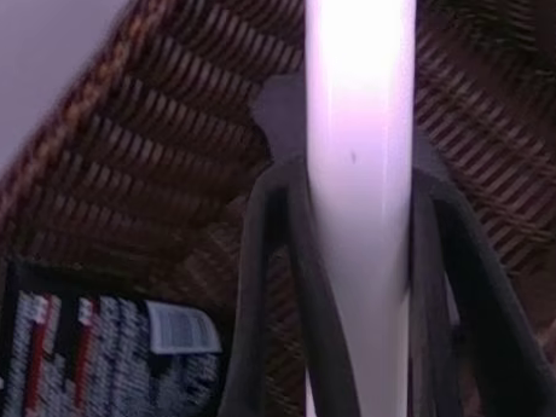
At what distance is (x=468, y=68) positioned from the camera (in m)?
0.323

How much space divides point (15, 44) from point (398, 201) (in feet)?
0.631

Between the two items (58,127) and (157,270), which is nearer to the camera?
(58,127)

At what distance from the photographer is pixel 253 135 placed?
35.5 centimetres

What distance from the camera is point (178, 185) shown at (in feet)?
1.155

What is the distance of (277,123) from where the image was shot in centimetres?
31.9

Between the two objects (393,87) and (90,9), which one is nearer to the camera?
(393,87)

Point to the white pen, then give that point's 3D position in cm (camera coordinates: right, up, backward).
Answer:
[359,79], at (1.2, 1.9, -11.6)

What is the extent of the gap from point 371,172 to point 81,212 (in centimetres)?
23.5

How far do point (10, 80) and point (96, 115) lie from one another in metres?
0.035

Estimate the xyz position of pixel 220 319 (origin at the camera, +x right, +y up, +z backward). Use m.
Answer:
(-0.025, -0.050, -0.349)

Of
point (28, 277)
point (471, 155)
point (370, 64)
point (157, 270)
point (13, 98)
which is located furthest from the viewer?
point (157, 270)

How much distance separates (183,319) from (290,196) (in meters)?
0.201

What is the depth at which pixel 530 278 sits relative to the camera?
0.972ft

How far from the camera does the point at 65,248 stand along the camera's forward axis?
344 millimetres

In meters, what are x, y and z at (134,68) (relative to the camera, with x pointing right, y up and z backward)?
(-0.054, 0.053, -0.297)

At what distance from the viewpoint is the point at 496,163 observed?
313 mm

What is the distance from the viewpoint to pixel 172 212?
362mm
